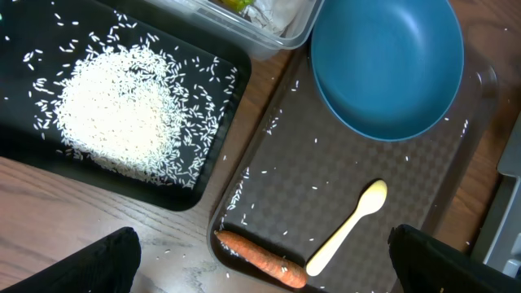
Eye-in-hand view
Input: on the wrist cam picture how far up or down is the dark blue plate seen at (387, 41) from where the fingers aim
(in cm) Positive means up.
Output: 4.4
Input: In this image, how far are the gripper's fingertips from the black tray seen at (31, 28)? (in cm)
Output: 33.5
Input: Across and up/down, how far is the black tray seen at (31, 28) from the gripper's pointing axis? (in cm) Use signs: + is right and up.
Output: (-23.9, 6.3)
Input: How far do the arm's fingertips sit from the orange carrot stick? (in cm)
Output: 25.5
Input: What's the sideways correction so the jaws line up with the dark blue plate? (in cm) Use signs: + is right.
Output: 17.0
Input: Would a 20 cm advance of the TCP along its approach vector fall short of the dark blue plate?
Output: yes
